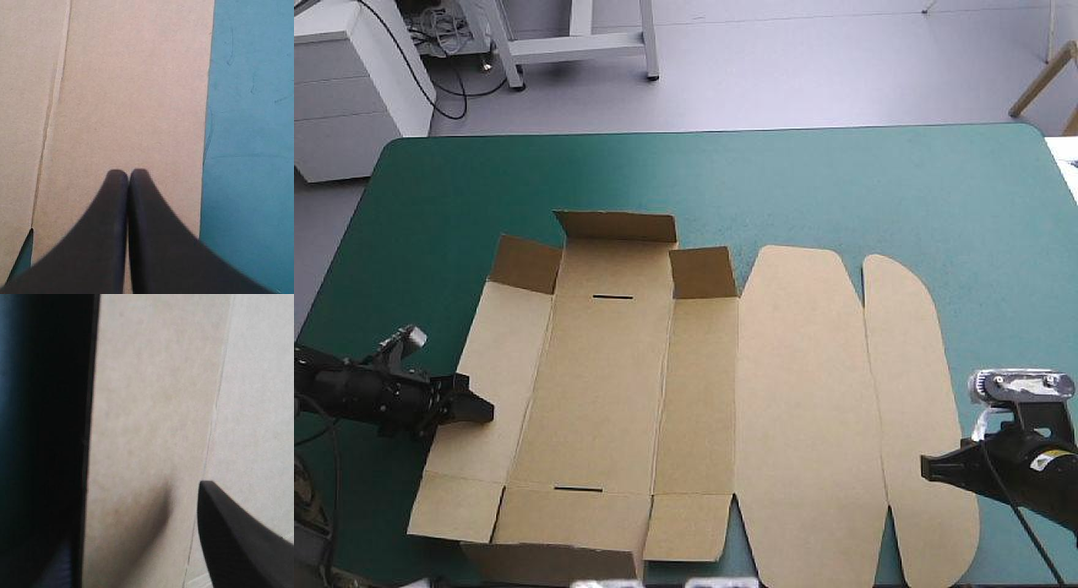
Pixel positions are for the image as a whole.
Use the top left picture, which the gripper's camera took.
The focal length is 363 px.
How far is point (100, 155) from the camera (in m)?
0.227
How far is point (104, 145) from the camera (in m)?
0.229
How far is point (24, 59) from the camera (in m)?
0.243
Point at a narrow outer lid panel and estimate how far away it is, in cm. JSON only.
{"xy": [138, 73], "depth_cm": 23.7}
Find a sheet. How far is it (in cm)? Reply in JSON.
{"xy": [285, 87], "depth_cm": 22.9}
